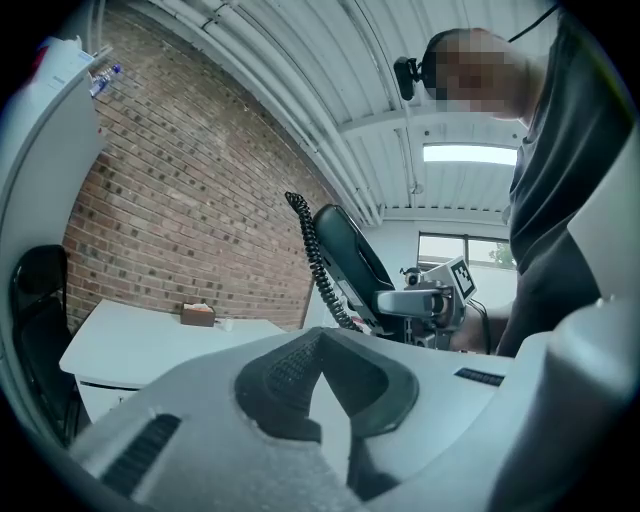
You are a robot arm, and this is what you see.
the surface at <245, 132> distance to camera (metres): 0.967
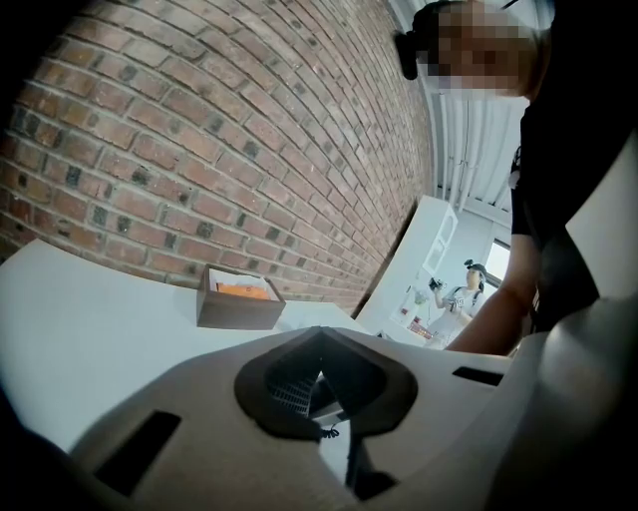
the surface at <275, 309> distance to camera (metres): 0.370
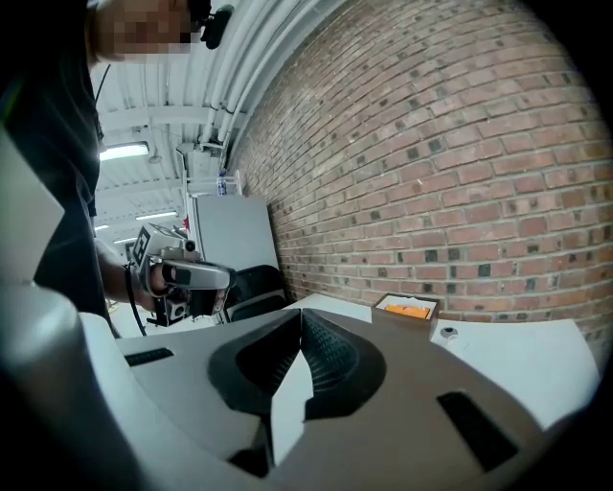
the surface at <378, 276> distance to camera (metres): 0.568
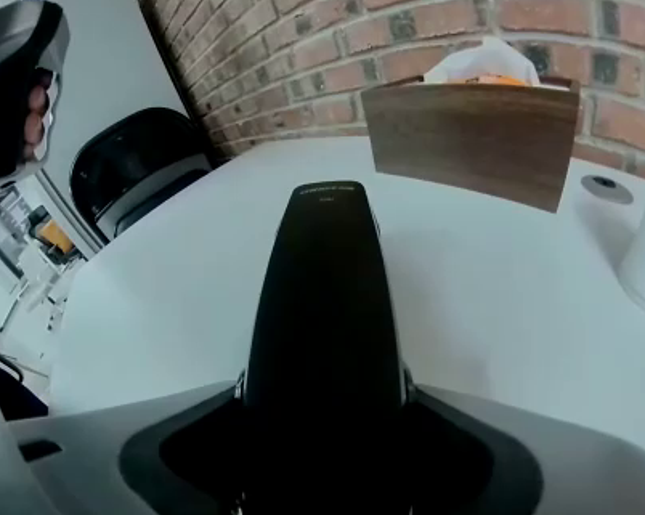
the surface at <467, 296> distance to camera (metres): 0.137
